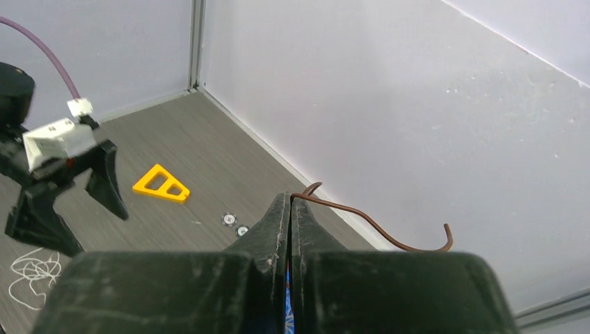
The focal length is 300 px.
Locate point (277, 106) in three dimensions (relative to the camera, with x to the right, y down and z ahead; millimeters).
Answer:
(-59, -186, 915)

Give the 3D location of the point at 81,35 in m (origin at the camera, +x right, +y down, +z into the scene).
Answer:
(-0.539, -0.333, 0.746)

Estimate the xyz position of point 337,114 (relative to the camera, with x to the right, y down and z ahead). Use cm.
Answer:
(10.6, -14.0, 79.0)

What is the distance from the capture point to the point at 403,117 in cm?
68.1

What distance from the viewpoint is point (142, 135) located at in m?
0.88

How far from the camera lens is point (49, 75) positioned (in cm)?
75.4

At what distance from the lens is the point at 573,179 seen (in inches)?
20.90

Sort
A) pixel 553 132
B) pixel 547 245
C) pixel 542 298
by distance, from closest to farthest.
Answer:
pixel 553 132
pixel 547 245
pixel 542 298

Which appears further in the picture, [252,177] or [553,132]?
[252,177]

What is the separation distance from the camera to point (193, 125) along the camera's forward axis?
961mm

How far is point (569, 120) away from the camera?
0.50 m

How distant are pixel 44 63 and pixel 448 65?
0.93m

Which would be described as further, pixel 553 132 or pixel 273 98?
pixel 273 98

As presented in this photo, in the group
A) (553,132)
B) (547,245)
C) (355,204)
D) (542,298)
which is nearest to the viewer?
(553,132)

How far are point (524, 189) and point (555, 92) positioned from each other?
190 millimetres

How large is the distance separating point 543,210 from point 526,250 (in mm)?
106

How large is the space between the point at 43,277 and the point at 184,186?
0.33 metres

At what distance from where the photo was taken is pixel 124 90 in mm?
936

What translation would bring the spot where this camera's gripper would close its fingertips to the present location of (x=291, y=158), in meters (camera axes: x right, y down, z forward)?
(-0.015, -0.048, 0.823)

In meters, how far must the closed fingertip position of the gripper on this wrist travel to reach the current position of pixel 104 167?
0.38

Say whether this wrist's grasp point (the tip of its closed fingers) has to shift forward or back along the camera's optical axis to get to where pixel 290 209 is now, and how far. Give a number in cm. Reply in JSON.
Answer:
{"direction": "back", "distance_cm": 2.9}

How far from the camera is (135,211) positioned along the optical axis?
0.72 meters

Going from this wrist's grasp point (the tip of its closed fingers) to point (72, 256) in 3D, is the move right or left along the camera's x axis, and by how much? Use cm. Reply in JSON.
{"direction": "left", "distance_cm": 28.8}

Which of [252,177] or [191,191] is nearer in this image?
[191,191]

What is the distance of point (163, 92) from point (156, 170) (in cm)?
38.6

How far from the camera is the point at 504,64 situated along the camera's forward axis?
524mm

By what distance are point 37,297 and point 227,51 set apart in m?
0.77
